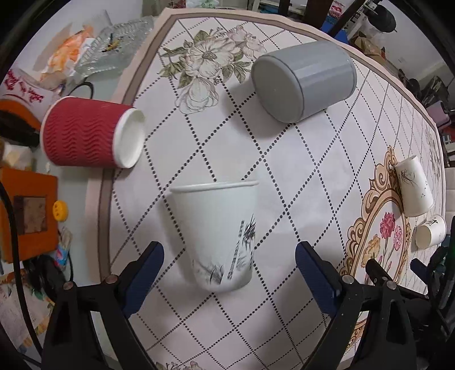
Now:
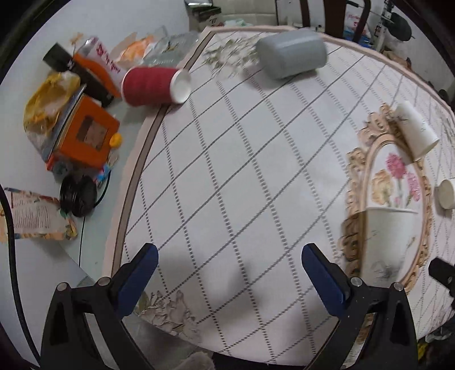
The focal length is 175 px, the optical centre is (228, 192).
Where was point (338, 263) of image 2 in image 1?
[325, 321]
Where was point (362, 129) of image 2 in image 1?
[367, 191]
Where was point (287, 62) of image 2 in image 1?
[308, 109]
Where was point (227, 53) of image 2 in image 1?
[197, 57]
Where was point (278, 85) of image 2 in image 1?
[279, 130]
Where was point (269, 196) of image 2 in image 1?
[269, 291]
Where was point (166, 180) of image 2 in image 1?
hidden
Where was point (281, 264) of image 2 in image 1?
[280, 334]
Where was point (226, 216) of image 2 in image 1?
[226, 313]
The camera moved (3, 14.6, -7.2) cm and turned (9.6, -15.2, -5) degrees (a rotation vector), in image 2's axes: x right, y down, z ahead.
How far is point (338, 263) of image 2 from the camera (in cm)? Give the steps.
Match in image 1: (325, 321)
Lens distortion: too large to triangulate
Estimated depth ≈ 17.5 cm
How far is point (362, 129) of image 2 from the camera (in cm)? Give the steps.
Match in image 1: (367, 191)
Lens distortion: too large to triangulate
Estimated depth ≈ 20.3 cm
